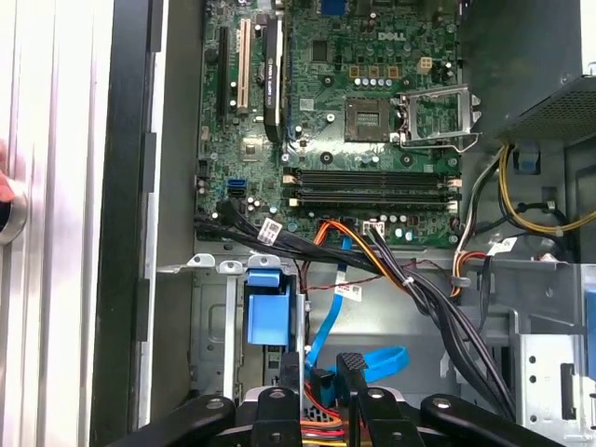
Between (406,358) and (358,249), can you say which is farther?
(358,249)

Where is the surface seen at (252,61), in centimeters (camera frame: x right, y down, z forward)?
(-4.1, -15.7, 34.8)

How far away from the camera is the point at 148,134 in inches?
7.56

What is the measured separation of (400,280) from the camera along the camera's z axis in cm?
28.3

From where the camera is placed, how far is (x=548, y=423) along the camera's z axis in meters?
0.189

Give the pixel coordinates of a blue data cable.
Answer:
[372,359]

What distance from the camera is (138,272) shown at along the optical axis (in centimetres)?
18.5

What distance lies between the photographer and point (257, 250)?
28.6cm

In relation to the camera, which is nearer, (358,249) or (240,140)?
(358,249)

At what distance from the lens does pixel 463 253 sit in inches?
12.68

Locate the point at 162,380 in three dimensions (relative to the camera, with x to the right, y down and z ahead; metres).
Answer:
(-0.093, 0.106, 0.256)

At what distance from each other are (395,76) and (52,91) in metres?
0.341

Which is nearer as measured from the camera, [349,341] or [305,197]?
[305,197]

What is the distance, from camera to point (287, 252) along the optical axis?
279mm

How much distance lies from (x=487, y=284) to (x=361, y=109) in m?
0.189

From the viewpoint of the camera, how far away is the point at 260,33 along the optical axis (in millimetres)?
349

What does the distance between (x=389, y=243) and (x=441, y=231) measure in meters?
0.050

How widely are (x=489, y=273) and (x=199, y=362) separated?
0.263m
